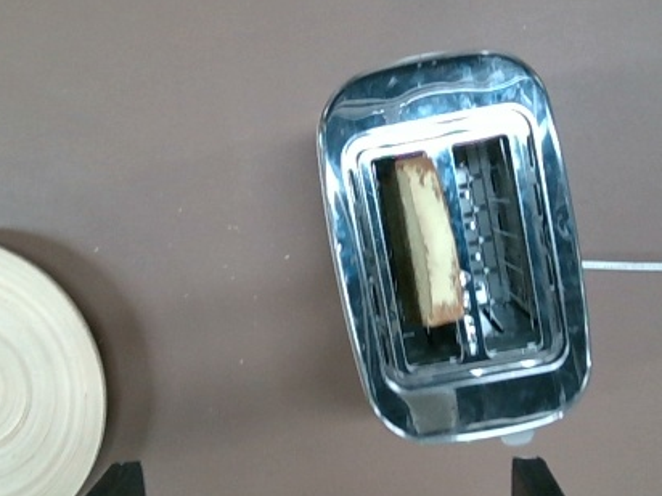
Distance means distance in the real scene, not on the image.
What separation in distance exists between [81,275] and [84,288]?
1.3cm

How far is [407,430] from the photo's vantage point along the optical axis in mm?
403

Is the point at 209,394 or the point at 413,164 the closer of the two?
the point at 413,164

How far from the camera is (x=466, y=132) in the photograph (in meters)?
0.38

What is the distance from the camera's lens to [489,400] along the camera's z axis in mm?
394

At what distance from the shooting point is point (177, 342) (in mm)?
601

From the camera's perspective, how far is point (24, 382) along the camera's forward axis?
0.59 meters

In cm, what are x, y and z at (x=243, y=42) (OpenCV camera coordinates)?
(-7.9, -18.6, 56.7)

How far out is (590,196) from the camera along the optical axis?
549mm

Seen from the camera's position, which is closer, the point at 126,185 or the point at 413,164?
the point at 413,164

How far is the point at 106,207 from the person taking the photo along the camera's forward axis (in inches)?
23.43

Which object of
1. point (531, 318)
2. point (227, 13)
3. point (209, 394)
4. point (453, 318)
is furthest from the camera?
point (209, 394)

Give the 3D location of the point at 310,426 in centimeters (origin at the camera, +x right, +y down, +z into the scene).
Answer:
(-1.8, 16.9, 59.4)

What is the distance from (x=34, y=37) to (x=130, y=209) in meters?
0.18

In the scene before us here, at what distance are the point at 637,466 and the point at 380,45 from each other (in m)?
0.46

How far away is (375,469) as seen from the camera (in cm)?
59.1

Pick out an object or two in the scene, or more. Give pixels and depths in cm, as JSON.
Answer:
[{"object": "bread", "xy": [428, 239], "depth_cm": 36.8}]

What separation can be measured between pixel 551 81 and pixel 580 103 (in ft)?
0.11
